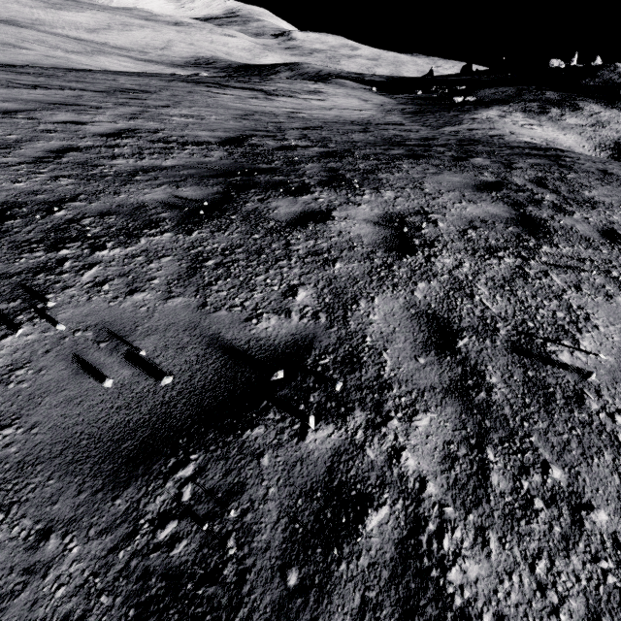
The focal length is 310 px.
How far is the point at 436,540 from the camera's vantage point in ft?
4.04

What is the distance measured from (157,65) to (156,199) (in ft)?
267

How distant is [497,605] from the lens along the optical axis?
1.10 metres

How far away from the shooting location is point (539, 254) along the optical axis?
343 centimetres

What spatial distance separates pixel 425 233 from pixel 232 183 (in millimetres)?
2603

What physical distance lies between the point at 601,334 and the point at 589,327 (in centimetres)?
8

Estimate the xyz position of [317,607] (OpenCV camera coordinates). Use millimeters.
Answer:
(25, 1006, 1051)

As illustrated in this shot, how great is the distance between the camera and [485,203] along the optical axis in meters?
4.62

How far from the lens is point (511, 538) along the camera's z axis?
1263 millimetres

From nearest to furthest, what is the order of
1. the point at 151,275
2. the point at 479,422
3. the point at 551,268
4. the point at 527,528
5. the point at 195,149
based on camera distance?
the point at 527,528, the point at 479,422, the point at 151,275, the point at 551,268, the point at 195,149

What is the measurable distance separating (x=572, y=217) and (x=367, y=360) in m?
4.75

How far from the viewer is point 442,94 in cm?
2881

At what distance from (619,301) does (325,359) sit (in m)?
2.93

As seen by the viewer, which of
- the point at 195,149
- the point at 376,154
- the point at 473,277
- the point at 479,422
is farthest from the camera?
the point at 376,154

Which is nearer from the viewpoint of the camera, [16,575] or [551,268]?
[16,575]

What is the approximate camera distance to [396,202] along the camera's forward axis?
415cm

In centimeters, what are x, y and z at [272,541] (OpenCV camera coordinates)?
(-15, 88, 118)

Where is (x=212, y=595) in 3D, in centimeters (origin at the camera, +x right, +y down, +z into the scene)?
(-33, 96, 105)

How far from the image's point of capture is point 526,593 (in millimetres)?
1132

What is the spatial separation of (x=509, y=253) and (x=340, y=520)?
128 inches

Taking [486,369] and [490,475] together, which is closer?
[490,475]

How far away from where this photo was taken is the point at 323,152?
6.70 metres

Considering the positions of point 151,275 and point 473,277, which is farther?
point 473,277
